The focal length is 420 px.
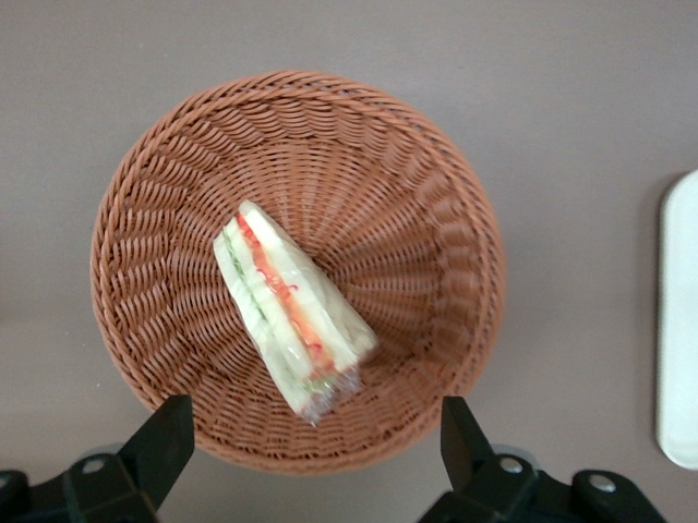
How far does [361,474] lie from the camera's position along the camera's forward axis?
1.278 feet

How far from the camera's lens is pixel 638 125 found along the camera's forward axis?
1.082 ft

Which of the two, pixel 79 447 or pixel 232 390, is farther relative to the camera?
pixel 79 447

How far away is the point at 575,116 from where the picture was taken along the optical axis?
32.8cm

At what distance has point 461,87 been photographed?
1.064ft

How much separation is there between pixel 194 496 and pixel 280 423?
0.432ft

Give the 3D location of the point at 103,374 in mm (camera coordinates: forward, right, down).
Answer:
(371, -220, 94)

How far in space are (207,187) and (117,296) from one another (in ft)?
0.343

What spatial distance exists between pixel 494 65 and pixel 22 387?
1.578ft

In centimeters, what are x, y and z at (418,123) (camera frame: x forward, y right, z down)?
(27.4, 4.3, -9.3)

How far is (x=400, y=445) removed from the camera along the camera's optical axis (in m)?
0.321

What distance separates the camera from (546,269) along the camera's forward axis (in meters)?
0.352

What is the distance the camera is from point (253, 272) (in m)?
0.279

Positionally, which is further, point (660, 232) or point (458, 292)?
point (660, 232)

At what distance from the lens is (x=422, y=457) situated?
0.386m

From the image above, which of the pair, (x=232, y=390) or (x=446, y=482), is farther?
(x=446, y=482)

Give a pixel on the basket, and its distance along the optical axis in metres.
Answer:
(164, 208), 0.322 metres

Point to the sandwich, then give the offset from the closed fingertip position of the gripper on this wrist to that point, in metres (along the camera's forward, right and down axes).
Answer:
[290, 311], offset (0.092, -0.025, -0.026)

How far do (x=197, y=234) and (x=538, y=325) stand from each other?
0.960 feet
